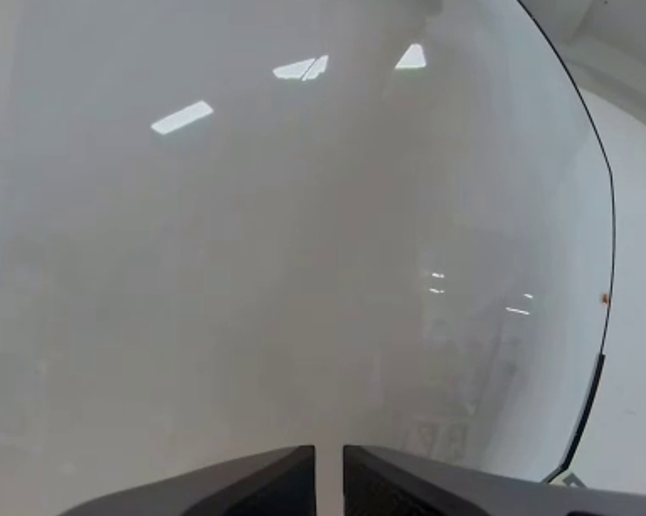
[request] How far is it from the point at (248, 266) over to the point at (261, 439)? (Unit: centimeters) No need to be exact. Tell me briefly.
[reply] The straight-line distance between the point at (248, 266) and the point at (261, 439) is 9 centimetres.
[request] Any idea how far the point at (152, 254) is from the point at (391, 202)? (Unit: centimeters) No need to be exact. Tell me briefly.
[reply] The point at (391, 202) lies at a distance from the point at (152, 254) of about 12 centimetres.
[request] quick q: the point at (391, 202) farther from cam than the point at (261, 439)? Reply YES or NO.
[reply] YES.
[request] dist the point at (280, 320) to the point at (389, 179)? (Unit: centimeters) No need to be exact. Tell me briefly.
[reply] A string stretched from the point at (280, 320) to the point at (389, 179) would measure 10 centimetres.
